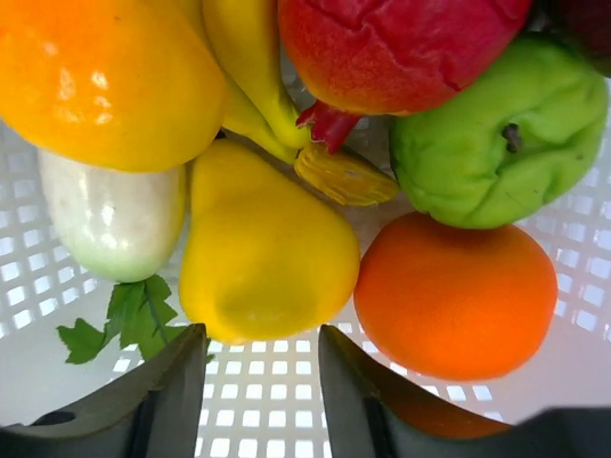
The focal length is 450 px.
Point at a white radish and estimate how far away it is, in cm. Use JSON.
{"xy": [117, 219], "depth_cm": 17.1}
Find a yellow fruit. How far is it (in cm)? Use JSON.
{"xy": [273, 259], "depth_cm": 16.2}
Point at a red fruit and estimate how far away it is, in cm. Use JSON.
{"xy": [396, 57], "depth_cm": 10.5}
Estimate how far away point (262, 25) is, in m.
0.134
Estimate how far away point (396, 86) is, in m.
0.111
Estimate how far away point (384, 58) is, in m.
0.106
